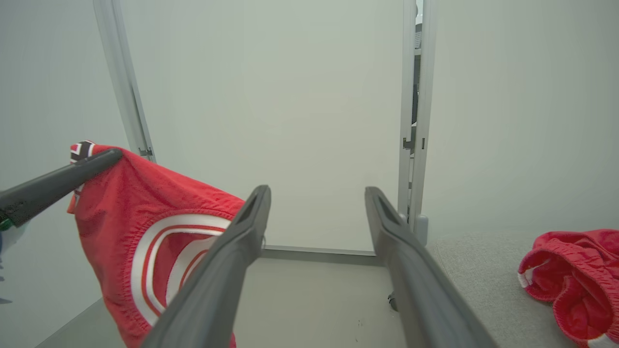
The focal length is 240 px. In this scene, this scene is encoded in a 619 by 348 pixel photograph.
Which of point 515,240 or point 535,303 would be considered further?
point 515,240

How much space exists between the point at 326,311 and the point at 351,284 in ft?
0.461

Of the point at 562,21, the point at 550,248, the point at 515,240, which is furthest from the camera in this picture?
the point at 562,21

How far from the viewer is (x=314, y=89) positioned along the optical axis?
29.56 inches

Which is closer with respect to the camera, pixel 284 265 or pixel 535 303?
pixel 535 303

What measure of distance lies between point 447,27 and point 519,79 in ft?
0.788

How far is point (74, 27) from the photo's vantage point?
0.643 meters

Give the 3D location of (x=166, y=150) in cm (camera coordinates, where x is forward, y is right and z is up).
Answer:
(93.7, -56.4, 9.3)

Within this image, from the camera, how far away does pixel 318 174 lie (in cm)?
82.9

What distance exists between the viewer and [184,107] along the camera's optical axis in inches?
34.08

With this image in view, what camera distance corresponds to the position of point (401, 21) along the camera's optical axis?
64.7cm

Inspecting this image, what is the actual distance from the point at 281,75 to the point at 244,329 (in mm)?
778

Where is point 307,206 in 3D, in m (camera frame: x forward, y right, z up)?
(0.874, -0.001, -0.121)

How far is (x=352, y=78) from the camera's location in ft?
2.353

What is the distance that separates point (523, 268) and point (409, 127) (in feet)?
1.624

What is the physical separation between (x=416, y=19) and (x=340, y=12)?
0.211m

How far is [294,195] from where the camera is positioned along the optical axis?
2.868 ft

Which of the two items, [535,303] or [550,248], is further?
[535,303]

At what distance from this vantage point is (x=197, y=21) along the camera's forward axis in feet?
2.504

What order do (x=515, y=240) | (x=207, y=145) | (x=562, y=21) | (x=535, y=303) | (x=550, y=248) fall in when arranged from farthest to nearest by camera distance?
(x=207, y=145), (x=562, y=21), (x=515, y=240), (x=535, y=303), (x=550, y=248)

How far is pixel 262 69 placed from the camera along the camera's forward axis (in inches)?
30.17

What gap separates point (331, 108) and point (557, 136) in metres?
0.643

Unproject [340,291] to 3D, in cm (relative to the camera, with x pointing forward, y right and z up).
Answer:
(79.3, 11.0, -39.7)
